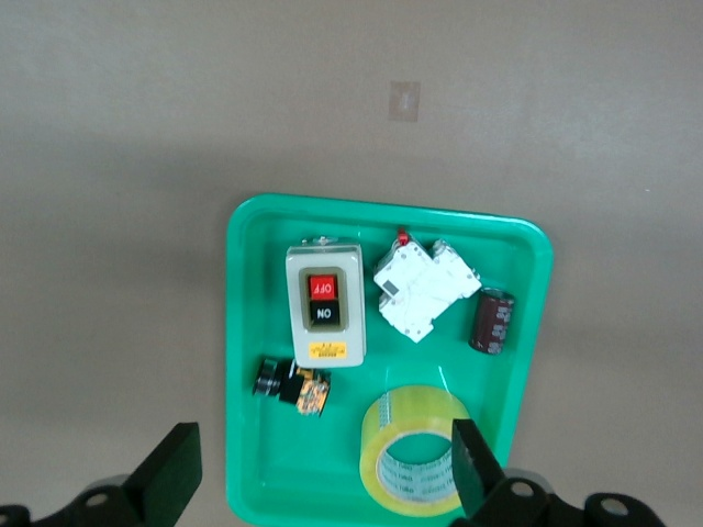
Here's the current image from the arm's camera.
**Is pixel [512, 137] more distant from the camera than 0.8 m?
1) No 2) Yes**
1

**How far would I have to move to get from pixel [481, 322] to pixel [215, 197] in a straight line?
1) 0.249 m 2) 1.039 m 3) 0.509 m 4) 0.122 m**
1

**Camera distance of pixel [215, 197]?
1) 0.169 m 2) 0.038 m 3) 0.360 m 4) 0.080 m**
3

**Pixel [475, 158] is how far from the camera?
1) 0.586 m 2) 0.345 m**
2

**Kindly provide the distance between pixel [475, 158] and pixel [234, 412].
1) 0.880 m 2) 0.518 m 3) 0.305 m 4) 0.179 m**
3

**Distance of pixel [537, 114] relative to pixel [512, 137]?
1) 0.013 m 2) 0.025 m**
2

